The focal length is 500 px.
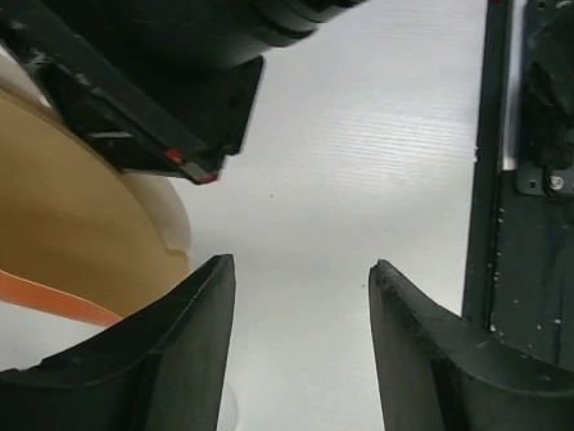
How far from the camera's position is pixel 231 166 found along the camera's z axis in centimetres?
51.4

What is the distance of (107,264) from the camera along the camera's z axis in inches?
9.35

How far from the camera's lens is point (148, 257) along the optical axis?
0.244m

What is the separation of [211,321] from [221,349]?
0.66 inches

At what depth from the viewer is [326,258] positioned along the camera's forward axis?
0.493 meters

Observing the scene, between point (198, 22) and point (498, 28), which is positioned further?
point (498, 28)

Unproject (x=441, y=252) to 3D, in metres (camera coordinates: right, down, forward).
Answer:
(0.149, 0.035, 0.481)

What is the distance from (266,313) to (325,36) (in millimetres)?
289

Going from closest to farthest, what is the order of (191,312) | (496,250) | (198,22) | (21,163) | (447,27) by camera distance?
(191,312) → (198,22) → (21,163) → (496,250) → (447,27)

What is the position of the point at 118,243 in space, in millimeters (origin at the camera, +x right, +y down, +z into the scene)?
(-78, 13, 233)

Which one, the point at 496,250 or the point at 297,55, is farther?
the point at 297,55

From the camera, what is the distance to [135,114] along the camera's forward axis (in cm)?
14.4

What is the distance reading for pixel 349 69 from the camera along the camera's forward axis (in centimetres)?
51.0

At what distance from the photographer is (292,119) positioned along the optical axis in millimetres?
511

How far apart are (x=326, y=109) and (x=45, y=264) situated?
1.127ft

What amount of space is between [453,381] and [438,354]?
12 mm

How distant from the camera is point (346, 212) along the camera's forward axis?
495mm

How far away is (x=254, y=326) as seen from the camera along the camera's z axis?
493mm

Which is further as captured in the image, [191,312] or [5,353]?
[5,353]

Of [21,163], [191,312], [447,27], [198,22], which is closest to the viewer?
[191,312]

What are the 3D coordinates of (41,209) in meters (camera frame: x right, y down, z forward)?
(-0.105, -0.003, 0.216)

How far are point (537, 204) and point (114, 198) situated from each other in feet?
1.318

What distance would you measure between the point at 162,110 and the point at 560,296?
1.449 feet
